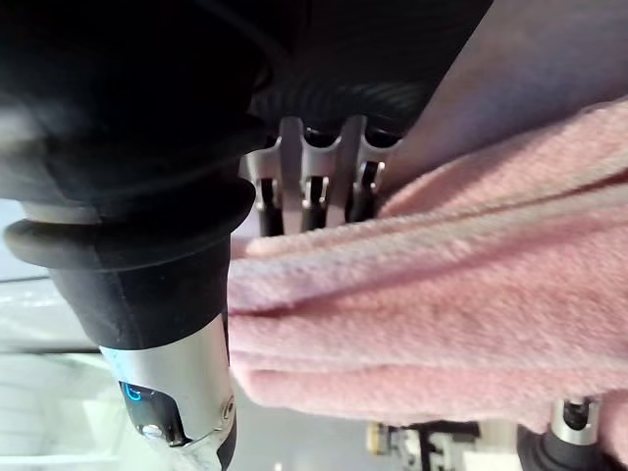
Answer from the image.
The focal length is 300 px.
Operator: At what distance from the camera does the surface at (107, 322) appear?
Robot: Around 67 millimeters.
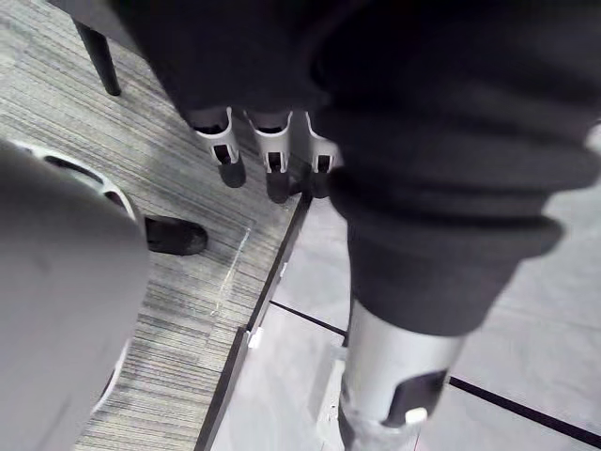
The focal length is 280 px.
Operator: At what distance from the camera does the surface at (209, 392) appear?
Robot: Around 597 millimeters.
